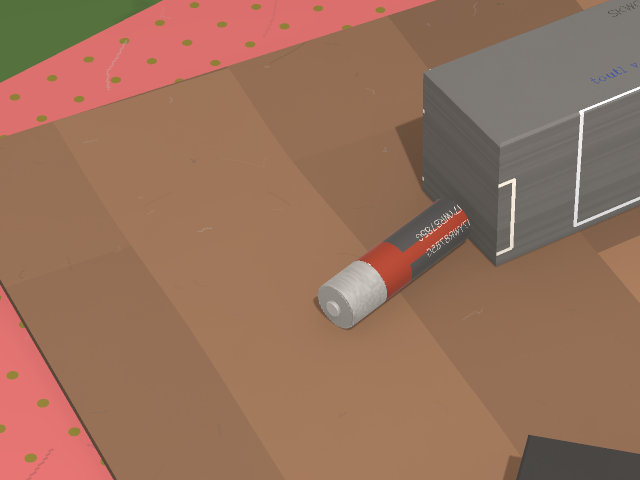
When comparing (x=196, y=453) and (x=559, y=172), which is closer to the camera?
(x=196, y=453)

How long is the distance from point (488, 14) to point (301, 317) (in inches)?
6.05

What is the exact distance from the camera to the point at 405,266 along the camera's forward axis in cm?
67.7

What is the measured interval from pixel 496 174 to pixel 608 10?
2.79 inches

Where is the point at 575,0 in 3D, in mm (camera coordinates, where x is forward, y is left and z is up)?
(787, -84, 78)

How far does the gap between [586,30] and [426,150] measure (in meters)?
0.06

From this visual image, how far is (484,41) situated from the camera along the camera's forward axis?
771mm

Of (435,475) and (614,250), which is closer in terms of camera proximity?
(435,475)

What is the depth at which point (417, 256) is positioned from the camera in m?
0.68

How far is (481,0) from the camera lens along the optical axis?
0.79m

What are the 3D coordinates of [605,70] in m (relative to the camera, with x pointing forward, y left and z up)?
(0.684, -0.081, 0.048)

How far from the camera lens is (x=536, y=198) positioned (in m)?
0.68

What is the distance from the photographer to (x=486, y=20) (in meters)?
0.78

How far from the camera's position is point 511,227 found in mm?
684

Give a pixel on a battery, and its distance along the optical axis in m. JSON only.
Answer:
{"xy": [393, 263], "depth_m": 0.675}

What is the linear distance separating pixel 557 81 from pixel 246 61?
0.12 m

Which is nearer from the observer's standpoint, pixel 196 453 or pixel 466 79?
pixel 196 453

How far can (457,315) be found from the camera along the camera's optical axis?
2.221 feet
